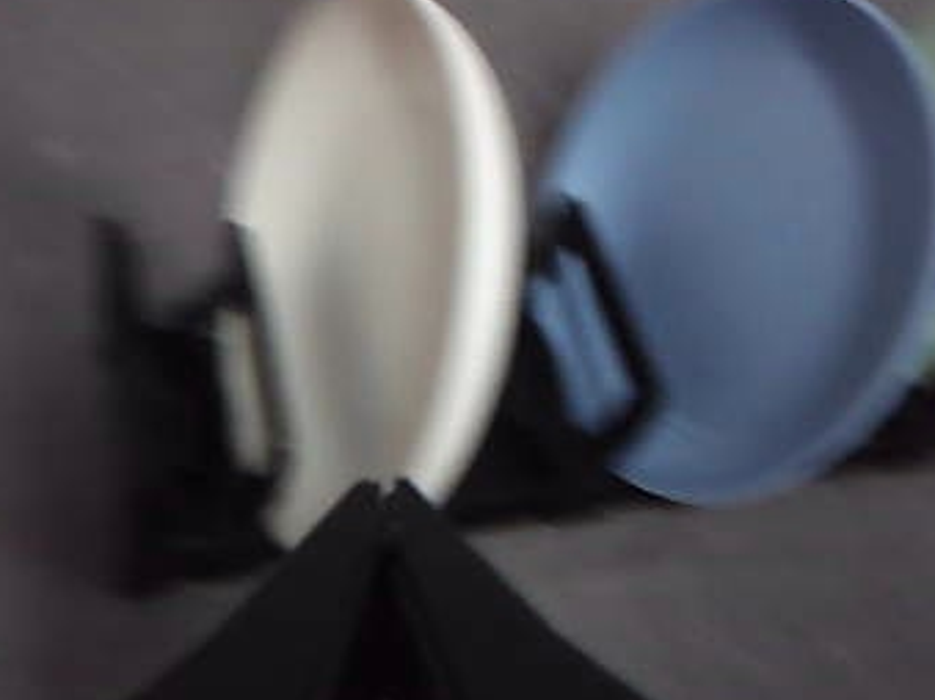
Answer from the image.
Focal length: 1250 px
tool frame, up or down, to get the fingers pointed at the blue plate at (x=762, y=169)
down
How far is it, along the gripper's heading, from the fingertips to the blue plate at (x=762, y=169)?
roughly 36.5 cm
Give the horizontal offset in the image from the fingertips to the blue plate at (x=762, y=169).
14.7 cm to the right
